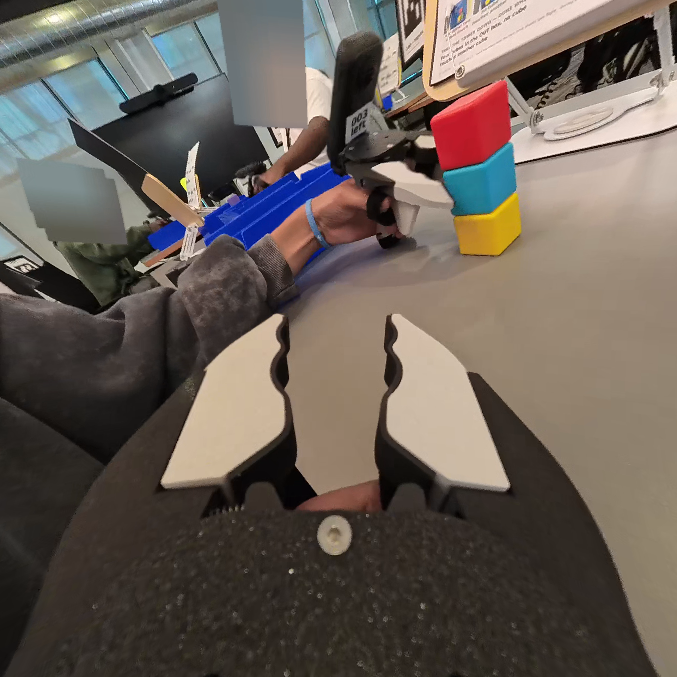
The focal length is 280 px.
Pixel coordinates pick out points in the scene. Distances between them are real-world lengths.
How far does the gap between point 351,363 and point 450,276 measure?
133 millimetres

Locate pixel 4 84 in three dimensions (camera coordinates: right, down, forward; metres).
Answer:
(-3.801, -2.898, 3.235)

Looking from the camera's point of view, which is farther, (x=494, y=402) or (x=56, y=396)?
(x=56, y=396)

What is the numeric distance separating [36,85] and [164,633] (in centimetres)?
587.8

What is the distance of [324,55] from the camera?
490.0cm

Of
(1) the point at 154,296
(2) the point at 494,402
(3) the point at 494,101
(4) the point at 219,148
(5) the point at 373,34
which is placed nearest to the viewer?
(2) the point at 494,402

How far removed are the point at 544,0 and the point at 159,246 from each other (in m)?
2.048

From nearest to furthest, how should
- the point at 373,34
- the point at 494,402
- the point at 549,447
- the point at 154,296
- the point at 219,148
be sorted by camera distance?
the point at 494,402 < the point at 549,447 < the point at 373,34 < the point at 154,296 < the point at 219,148

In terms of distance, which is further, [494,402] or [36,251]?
[36,251]

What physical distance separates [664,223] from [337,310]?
27.5cm

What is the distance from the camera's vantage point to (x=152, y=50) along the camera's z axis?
370.3 cm

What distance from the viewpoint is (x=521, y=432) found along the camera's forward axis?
0.237 ft

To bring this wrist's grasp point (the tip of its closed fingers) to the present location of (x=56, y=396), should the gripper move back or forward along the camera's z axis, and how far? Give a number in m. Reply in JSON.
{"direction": "forward", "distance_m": 0.119}

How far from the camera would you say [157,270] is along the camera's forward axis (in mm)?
1571

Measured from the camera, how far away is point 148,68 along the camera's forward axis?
12.400ft

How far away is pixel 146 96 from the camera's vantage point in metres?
2.983

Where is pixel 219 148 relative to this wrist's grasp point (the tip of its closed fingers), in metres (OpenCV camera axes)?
(-1.484, -2.354, 3.399)

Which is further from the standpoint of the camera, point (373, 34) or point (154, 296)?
point (154, 296)

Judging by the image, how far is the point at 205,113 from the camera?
3.367 metres

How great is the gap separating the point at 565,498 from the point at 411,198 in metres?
0.259

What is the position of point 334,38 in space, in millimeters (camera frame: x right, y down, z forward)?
(-70, -5160, 4888)

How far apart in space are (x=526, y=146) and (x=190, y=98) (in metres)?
4.241

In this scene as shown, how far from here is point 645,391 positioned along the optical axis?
0.137m

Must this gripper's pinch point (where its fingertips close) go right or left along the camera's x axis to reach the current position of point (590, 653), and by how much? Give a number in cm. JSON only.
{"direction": "right", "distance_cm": 3.4}

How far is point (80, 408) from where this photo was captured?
0.270 meters

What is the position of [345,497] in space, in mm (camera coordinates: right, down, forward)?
(3, 79, 140)

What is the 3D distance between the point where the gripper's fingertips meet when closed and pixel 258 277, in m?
0.232
